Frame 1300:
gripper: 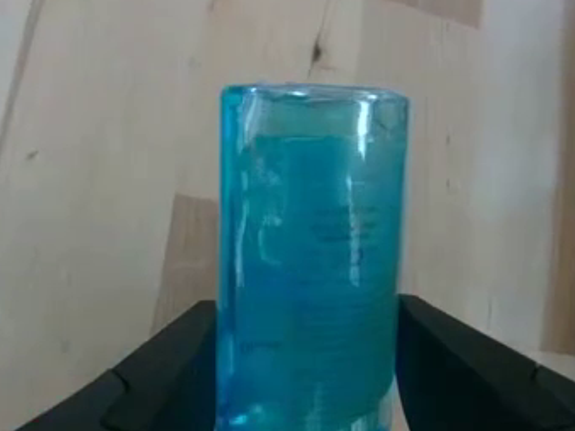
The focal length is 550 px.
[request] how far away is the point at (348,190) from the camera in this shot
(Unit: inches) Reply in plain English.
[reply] The camera is 3.5 inches from the point at (348,190).
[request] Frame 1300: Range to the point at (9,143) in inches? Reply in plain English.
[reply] That's 5.0 inches.
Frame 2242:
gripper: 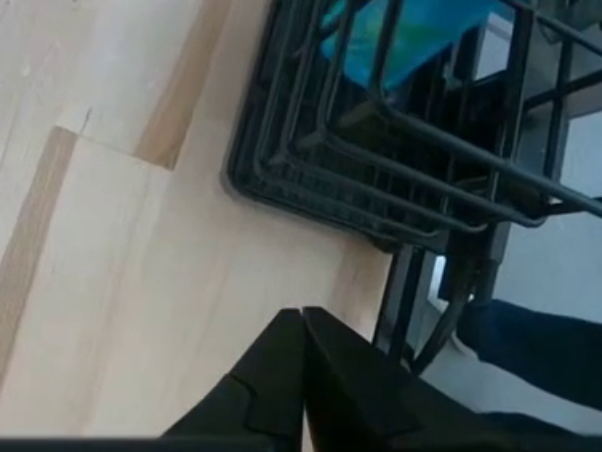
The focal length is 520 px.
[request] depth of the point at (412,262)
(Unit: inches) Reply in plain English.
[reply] It's 8.7 inches away.
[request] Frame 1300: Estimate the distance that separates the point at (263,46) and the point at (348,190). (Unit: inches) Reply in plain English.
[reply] I get 3.1 inches.
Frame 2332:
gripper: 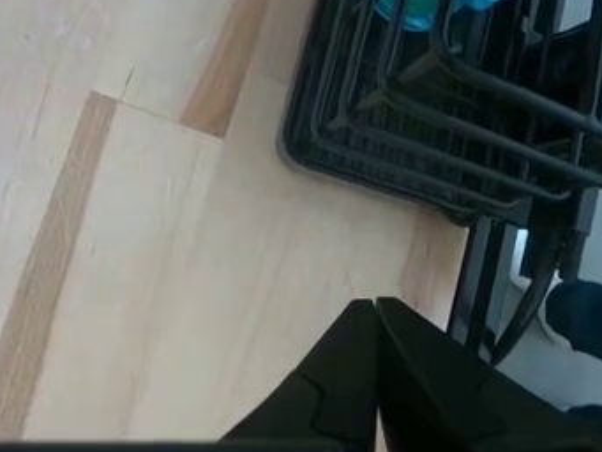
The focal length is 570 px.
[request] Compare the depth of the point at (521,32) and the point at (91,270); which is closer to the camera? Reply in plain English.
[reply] The point at (91,270) is in front.
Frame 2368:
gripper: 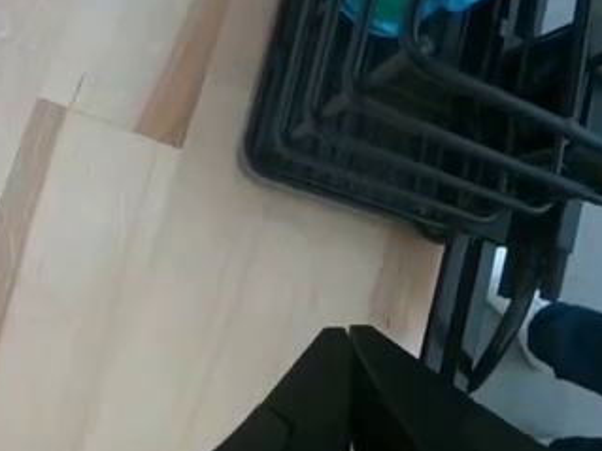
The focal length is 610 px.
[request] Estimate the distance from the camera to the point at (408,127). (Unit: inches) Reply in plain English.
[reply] 5.2 inches, roughly.
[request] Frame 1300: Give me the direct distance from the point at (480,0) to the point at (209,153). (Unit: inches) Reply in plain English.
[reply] 4.3 inches or so.
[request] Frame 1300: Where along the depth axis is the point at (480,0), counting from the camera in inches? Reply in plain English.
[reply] 7.3 inches or so.
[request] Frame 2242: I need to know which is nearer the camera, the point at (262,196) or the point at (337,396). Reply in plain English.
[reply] The point at (337,396), I think.
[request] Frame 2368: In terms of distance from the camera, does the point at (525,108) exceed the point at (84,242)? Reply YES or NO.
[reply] NO.
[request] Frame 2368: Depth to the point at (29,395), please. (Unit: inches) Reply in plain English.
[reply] It's roughly 6.5 inches from the lens.
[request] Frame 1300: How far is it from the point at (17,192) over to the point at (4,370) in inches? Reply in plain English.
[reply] Somewhere around 1.6 inches.
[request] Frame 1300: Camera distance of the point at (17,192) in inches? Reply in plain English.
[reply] Maybe 4.9 inches.
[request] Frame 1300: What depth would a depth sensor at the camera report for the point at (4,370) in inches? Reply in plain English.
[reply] I'd say 4.7 inches.
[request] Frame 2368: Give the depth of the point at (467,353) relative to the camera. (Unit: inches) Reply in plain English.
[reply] The depth is 8.3 inches.
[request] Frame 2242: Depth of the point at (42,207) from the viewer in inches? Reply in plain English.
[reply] Somewhere near 6.5 inches.
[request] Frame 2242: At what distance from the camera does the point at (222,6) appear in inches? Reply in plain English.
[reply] The camera is 7.9 inches from the point at (222,6).
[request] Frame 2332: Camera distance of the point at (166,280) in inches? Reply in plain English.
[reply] Approximately 7.1 inches.
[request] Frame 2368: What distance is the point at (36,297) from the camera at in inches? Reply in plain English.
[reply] 6.7 inches or so.
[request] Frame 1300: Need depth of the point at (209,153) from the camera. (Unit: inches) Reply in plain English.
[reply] Looks like 5.6 inches.
